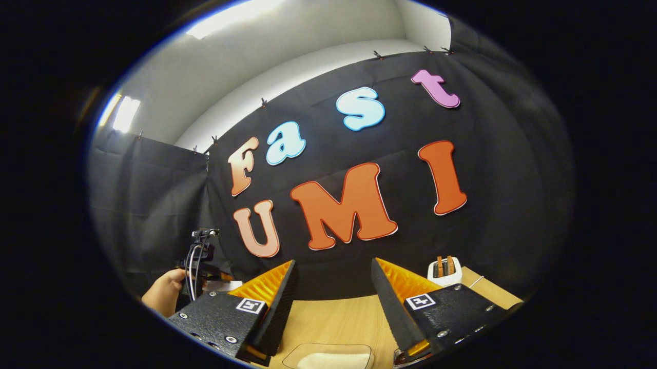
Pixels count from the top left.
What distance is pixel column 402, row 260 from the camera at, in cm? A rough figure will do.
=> Estimated at 55 cm.
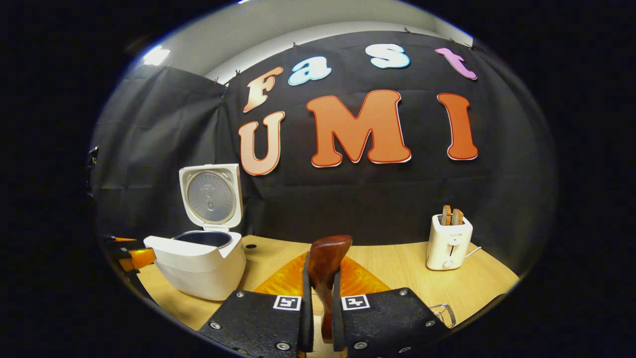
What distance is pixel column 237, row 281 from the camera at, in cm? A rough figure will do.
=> Estimated at 30 cm.
